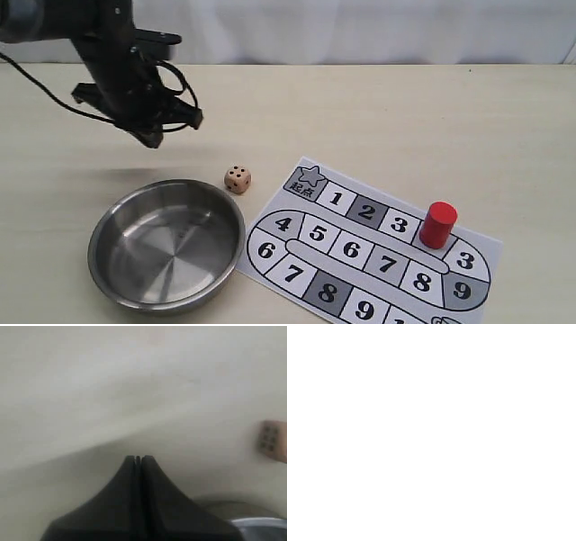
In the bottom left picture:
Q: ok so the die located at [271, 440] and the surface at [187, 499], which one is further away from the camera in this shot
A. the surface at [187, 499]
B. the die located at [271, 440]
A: B.
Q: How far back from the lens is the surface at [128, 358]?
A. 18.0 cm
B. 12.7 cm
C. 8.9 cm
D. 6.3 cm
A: A.
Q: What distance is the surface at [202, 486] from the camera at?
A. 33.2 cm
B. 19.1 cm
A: B.
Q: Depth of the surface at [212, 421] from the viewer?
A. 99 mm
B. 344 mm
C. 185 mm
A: C.
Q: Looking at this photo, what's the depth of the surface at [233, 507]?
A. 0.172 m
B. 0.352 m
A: A.
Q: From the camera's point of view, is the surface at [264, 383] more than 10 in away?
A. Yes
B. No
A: B.
